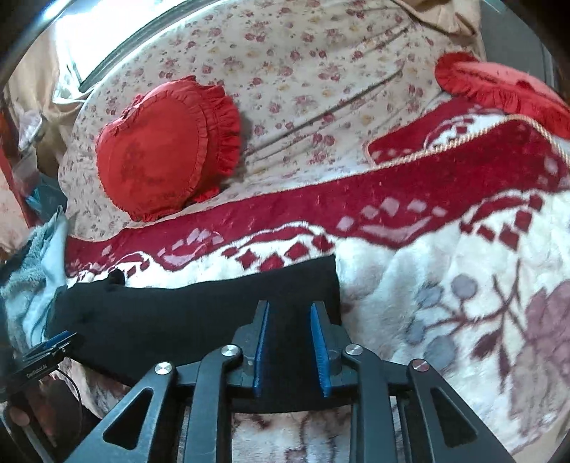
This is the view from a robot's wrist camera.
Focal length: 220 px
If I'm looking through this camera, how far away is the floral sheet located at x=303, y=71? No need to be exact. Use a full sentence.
The floral sheet located at x=303, y=71 lies at roughly 385 mm from the camera.
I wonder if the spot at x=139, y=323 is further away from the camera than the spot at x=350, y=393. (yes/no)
yes
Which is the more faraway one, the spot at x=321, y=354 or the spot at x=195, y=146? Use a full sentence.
Of the spot at x=321, y=354 and the spot at x=195, y=146, the more distant from the viewpoint is the spot at x=195, y=146.
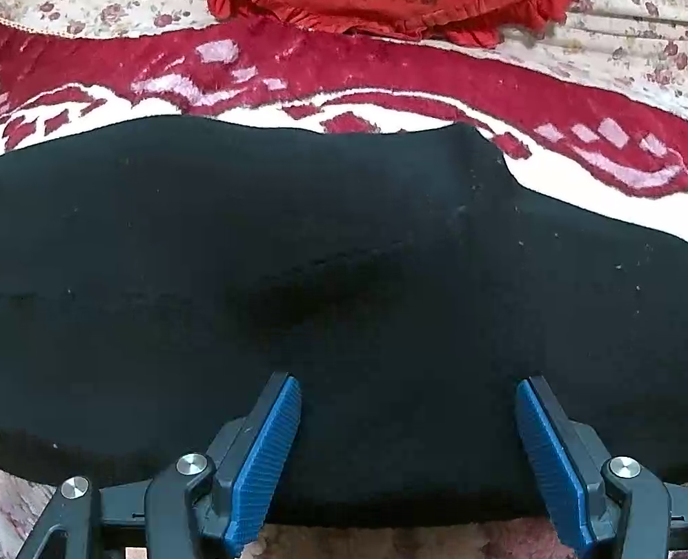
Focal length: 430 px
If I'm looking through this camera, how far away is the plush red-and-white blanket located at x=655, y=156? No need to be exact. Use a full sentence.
The plush red-and-white blanket located at x=655, y=156 lies at roughly 213 mm from the camera.
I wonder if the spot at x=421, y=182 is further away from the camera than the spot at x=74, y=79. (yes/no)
no
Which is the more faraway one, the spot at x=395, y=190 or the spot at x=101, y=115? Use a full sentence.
Of the spot at x=395, y=190 and the spot at x=101, y=115, the more distant from the viewpoint is the spot at x=101, y=115.
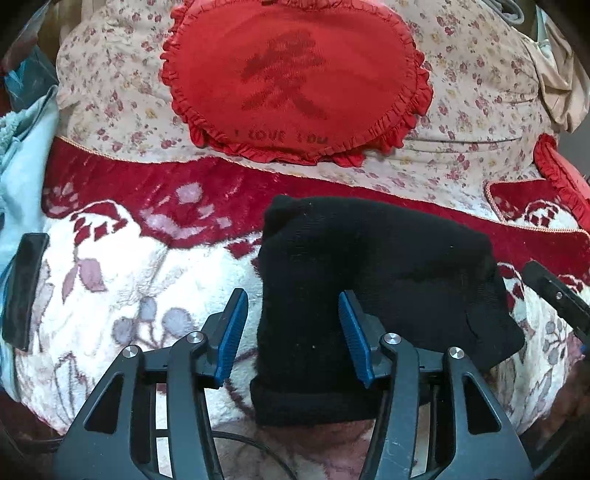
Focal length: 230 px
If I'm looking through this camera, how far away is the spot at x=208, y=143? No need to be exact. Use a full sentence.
The spot at x=208, y=143 lies at roughly 351 mm from the camera.
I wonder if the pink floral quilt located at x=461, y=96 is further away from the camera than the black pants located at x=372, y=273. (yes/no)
yes
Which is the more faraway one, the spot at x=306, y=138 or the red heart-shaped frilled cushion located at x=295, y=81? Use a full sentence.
Of the spot at x=306, y=138 and the red heart-shaped frilled cushion located at x=295, y=81, the more distant from the viewpoint is the spot at x=306, y=138.
